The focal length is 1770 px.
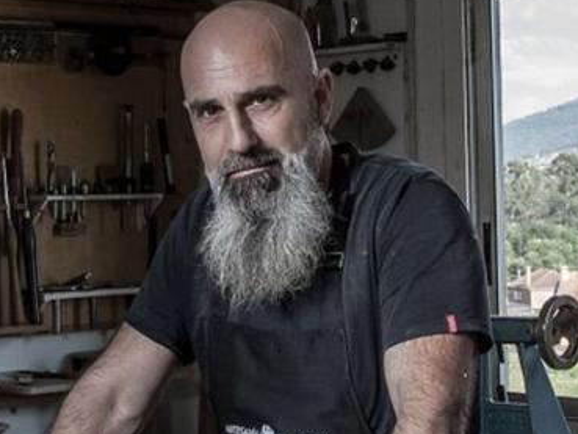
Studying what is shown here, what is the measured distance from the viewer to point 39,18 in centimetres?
709

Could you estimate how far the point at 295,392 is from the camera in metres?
2.82

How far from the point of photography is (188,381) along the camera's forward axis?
737 centimetres

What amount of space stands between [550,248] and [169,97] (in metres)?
1.86

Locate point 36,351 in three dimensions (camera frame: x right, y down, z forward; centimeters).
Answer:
(-102, 55, 712)

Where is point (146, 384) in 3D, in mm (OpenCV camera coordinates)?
(-239, 281, 2953)

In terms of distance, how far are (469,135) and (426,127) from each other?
0.59ft

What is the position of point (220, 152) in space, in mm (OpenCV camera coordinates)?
(-114, -106, 2907)

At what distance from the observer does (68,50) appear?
719cm

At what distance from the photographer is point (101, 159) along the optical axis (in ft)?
24.0

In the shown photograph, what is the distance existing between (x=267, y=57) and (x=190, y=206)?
0.37m

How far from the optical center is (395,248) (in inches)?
106

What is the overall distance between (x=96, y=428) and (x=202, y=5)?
4.83 m

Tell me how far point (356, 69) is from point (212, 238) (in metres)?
4.17

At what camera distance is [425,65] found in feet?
22.3

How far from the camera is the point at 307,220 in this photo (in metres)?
2.83

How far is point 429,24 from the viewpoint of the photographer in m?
6.78
